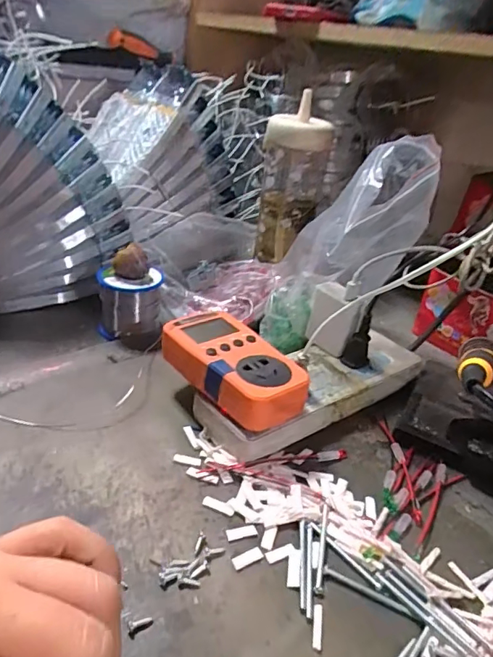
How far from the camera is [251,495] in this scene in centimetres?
35.1

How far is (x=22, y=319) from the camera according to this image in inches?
20.94

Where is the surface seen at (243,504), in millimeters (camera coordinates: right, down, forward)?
(-2, 122, 345)

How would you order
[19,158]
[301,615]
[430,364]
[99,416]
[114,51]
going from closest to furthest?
[301,615] → [99,416] → [19,158] → [430,364] → [114,51]

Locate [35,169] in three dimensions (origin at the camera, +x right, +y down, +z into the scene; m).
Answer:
(-0.204, -0.154, 0.480)

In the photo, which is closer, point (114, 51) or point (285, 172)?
point (285, 172)

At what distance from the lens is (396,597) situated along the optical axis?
11.80 inches

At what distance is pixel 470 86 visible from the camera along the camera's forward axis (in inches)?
25.86

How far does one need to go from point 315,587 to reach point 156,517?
0.110 metres

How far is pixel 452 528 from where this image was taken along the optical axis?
354mm

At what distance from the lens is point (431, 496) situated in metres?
0.377

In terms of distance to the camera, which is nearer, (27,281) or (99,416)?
(99,416)

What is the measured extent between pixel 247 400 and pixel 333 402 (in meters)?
0.098

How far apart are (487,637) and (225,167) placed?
56.4 cm

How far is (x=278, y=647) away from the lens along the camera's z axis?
268mm

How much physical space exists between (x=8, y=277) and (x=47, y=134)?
15.1 centimetres

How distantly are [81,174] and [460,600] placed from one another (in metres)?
0.483

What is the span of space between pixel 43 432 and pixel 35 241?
0.729 ft

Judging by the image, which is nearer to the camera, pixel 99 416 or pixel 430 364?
pixel 99 416

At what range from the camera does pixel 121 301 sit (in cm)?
49.0

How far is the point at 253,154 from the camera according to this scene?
0.699 m

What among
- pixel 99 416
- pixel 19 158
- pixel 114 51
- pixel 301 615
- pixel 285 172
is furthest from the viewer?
pixel 114 51

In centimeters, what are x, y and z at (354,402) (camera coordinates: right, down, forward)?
(9.4, 6.5, 43.5)
